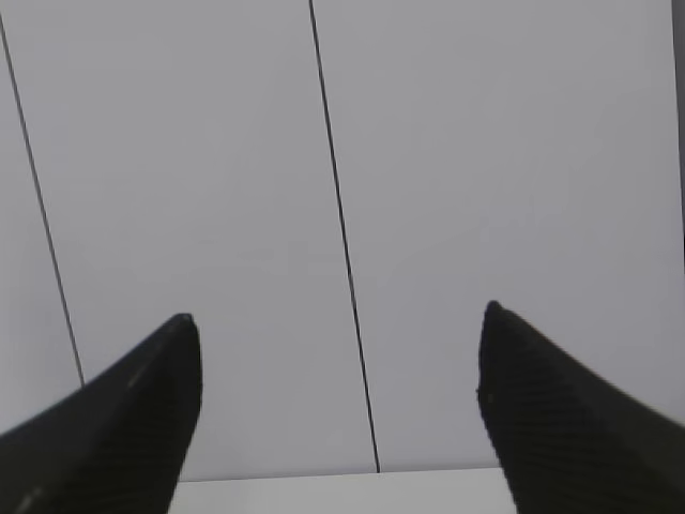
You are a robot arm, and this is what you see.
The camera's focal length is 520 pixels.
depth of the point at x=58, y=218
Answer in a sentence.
From where the picture was taken, the point at x=58, y=218 is about 63.4 centimeters away.
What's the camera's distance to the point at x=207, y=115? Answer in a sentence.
The camera sees the point at x=207, y=115 at a depth of 57.9 centimeters.
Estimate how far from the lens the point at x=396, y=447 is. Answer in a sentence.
The depth of the point at x=396, y=447 is 66.3 centimeters.
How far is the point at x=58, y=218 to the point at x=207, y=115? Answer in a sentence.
The point at x=58, y=218 and the point at x=207, y=115 are 22.9 centimeters apart.
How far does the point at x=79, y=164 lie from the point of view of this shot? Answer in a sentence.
From where the picture was taken, the point at x=79, y=164 is about 61.2 centimeters away.
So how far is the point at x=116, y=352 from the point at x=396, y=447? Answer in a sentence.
Measured point to point, the point at x=116, y=352 and the point at x=396, y=447 are 37.6 centimeters apart.
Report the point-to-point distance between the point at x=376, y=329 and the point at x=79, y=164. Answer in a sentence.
From the point at x=376, y=329 to the point at x=79, y=164 it is 39.5 centimeters.
